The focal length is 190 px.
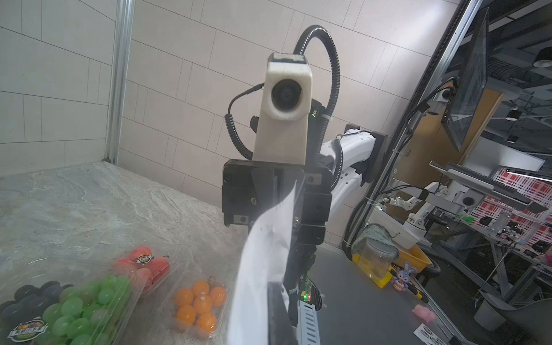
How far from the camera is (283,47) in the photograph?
0.601 meters

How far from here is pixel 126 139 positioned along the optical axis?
756 mm

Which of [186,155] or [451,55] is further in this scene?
[186,155]

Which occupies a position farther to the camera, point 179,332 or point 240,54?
point 240,54

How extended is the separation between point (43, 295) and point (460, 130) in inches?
36.04

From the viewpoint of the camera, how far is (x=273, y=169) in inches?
5.55

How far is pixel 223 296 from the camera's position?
361 mm

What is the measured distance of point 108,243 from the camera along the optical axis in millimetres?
408

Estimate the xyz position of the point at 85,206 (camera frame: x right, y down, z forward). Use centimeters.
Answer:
(-45.7, 5.8, 48.2)

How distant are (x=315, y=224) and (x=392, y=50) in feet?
2.085

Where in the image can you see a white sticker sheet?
(269,254)

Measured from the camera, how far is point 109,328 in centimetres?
22.1

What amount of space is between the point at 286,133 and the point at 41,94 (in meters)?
0.742

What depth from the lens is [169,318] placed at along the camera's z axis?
317 millimetres

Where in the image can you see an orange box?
(197, 304)

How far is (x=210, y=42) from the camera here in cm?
62.5

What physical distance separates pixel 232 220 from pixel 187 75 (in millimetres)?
661

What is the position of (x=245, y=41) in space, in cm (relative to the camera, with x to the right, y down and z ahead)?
(-7.2, -41.5, 61.0)

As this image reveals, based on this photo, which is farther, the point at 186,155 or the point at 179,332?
the point at 186,155
